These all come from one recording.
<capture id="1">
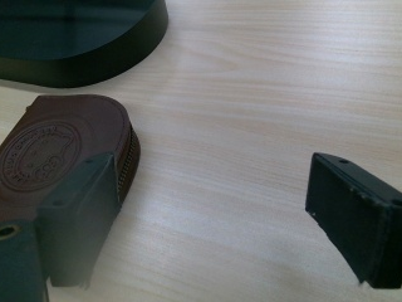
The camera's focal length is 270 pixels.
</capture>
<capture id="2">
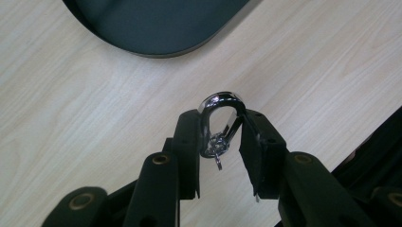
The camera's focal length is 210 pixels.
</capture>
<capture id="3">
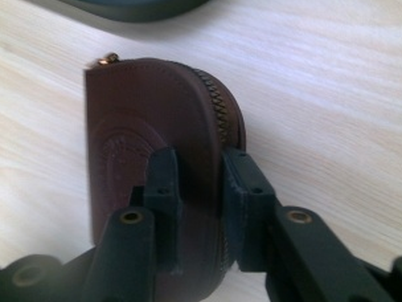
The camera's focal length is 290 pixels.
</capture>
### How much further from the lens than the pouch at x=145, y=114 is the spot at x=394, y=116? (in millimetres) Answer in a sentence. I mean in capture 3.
The front-to-back separation from the pouch at x=145, y=114 back to the spot at x=394, y=116 is 28 millimeters.

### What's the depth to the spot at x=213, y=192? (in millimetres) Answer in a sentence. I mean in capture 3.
From the lens, the spot at x=213, y=192 is about 103 millimeters away.

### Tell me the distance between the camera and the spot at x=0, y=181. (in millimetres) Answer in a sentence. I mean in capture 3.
The spot at x=0, y=181 lies at roughly 185 millimeters from the camera.

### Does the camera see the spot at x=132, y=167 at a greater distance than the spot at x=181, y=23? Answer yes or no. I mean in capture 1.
no

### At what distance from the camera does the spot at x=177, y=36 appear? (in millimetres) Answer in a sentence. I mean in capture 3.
The spot at x=177, y=36 appears at a camera distance of 157 millimeters.

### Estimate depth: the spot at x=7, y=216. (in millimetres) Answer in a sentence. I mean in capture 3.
Seen from the camera, the spot at x=7, y=216 lies at a depth of 188 millimeters.

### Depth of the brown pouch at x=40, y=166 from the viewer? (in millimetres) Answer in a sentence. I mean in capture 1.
The distance from the camera to the brown pouch at x=40, y=166 is 146 millimeters.

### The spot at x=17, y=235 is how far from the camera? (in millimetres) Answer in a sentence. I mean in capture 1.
Relative to the camera, the spot at x=17, y=235 sits at a depth of 59 millimeters.

